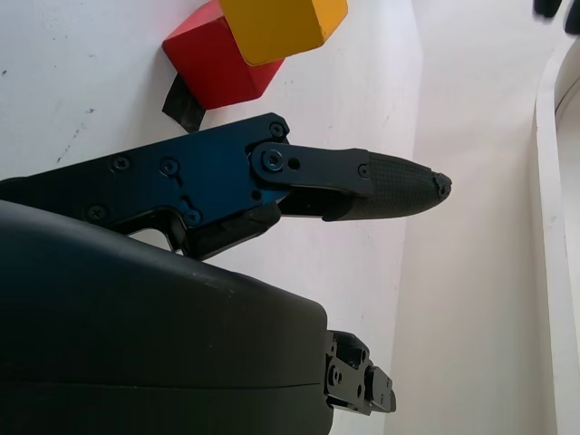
Query: What distance is point (x=312, y=285) from the camera at, in inches? Just the number.
Result: 14
Query: In this picture, how far from the camera is point (x=459, y=214), in inches? Just the number.
Result: 30
Query: Camera-wise, point (x=175, y=184) or point (x=145, y=139), which is closer?
Result: point (x=175, y=184)
Query: Checking: how far is point (x=301, y=113) from my camera right now, in inches? Just the number.
Result: 14
Query: Quick one: depth of point (x=156, y=37), in inches? Just the number.
Result: 8
Query: the depth at point (x=31, y=112), in inches? Just the number.
Result: 6
